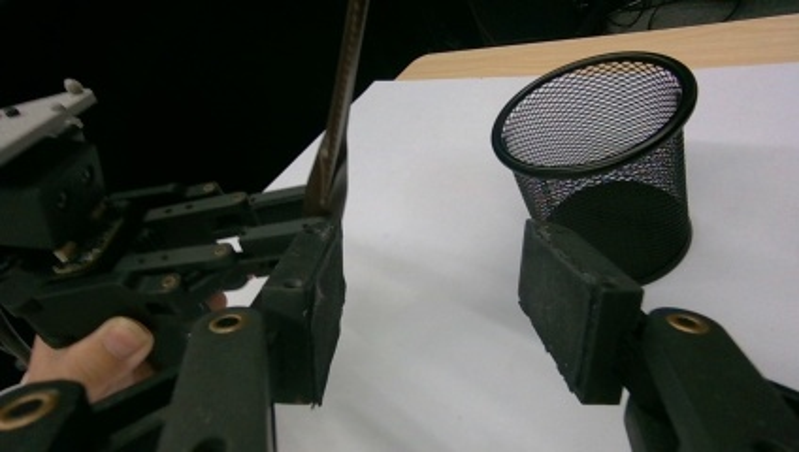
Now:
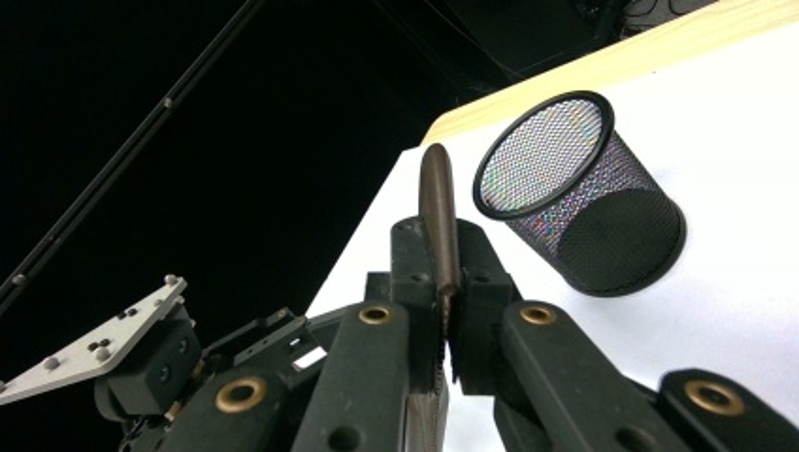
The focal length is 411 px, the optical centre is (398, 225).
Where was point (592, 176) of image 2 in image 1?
[665, 154]
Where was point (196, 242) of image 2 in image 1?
[100, 116]
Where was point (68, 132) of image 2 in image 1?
out of view
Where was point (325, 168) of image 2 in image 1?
[272, 77]
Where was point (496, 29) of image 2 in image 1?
out of view
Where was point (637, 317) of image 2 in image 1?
hidden
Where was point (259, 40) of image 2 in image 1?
out of view
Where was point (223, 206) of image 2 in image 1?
[142, 83]
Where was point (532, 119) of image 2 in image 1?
[585, 73]
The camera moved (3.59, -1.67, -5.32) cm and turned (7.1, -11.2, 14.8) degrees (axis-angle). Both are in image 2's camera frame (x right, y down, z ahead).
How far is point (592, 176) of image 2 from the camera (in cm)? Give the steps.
In image 1: (665, 154)
Lens distortion: small
With the camera's turn undone = (665, 154) rotated by (-7.1, 11.2, -14.8) degrees = (761, 113)
Disparity in x = 761 - 592 = 169 px
Pixels from centre = 761 - 398 = 363 px
Depth = (focal length * move right - pixels from centre * move ahead) / disparity = (411 * 3.59 - 363 * (-5.32)) / 169 = (1475.49 - (-1931.16)) / 169 = 3406.65 / 169 = 20.2 cm
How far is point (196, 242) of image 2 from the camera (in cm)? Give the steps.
In image 1: (100, 116)
Lens distortion: small
With the camera's turn undone = (100, 116) rotated by (-7.1, 11.2, -14.8) degrees = (202, 237)
Disparity in x = 202 - 196 = 6 px, too small to triangulate
Depth by eye ~ 115.7 cm
